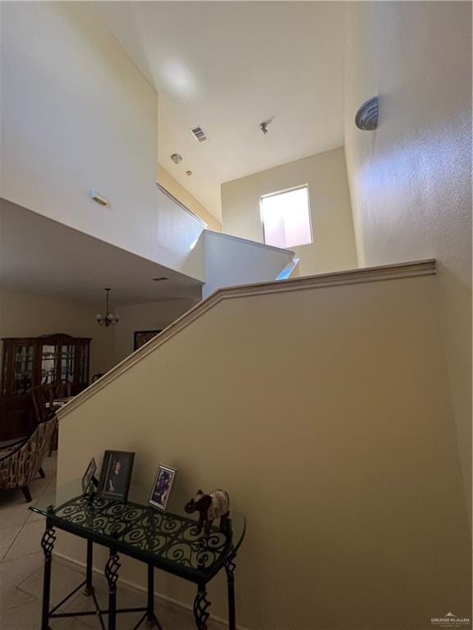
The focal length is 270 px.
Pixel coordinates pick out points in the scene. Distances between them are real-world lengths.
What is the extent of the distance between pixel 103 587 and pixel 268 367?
70.0 inches

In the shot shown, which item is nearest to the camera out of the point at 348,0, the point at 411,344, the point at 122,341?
the point at 411,344

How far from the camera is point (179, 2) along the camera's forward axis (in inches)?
126

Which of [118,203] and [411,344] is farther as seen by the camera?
[118,203]

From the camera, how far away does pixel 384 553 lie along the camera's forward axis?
46.2 inches

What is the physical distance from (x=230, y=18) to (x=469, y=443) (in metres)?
4.81

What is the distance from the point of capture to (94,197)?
302cm

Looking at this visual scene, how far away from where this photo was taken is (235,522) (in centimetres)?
137

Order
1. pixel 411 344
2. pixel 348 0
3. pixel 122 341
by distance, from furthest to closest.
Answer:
pixel 122 341, pixel 348 0, pixel 411 344

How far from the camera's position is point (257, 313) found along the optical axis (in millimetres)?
1495

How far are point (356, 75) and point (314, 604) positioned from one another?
4284 millimetres

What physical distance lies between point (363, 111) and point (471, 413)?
1994 millimetres

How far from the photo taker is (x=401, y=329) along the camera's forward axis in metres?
1.22

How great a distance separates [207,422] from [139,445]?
0.53 meters

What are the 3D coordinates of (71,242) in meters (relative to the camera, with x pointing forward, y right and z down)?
(3.02, -1.83, -0.80)

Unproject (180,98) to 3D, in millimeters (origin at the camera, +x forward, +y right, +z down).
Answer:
(4430, -914, -3515)

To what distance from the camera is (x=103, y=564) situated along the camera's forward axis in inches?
70.4

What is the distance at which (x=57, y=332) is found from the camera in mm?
5691

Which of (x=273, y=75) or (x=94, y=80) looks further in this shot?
(x=273, y=75)

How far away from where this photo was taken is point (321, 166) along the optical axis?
5.54m

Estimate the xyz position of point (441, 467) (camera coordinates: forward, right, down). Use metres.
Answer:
(1.11, 0.84, 0.62)

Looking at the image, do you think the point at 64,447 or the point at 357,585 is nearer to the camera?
the point at 357,585

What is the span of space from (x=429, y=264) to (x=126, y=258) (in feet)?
11.3
